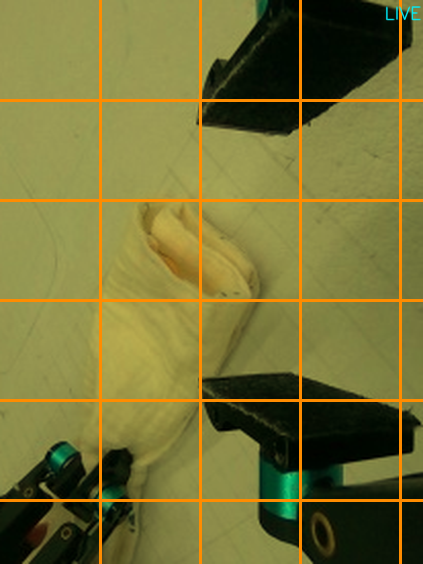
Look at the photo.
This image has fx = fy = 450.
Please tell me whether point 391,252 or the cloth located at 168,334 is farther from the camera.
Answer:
The cloth located at 168,334
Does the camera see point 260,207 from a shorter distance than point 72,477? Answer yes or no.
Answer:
Yes
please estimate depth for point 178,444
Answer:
22.0 centimetres
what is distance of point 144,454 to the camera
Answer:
22.6 centimetres
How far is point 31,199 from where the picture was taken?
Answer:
29.0 centimetres
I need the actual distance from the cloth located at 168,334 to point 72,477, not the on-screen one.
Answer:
10.5 centimetres
